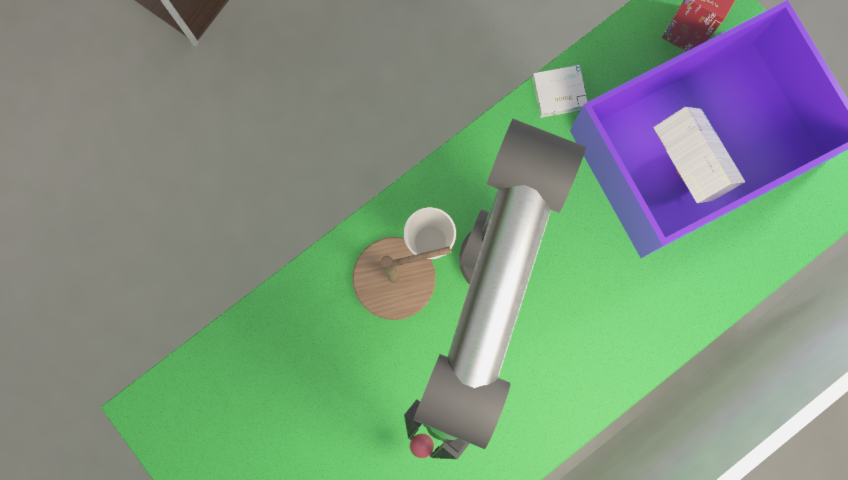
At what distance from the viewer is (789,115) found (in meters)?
1.73

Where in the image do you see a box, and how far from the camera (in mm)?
(559, 91), 1720 mm

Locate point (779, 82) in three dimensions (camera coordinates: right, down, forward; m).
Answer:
(0.634, -0.281, 1.733)

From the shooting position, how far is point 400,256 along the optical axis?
169.6 cm

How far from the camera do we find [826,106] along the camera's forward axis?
161.9 cm

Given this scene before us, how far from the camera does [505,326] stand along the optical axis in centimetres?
129.0

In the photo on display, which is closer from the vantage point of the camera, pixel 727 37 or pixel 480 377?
pixel 480 377

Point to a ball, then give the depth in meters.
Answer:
[421, 445], 1.550 meters

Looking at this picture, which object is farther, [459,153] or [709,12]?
[459,153]

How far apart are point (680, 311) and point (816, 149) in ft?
1.25

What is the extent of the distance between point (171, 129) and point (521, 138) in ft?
4.48

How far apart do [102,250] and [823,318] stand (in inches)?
63.98

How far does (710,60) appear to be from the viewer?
1714 millimetres

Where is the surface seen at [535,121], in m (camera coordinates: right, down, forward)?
(0.200, -0.213, 1.741)

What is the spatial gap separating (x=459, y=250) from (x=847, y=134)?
0.67 m

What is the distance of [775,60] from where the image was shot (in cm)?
170.8

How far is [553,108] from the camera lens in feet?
5.63

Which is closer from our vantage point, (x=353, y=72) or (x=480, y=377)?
(x=480, y=377)

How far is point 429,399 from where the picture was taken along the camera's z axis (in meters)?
1.28
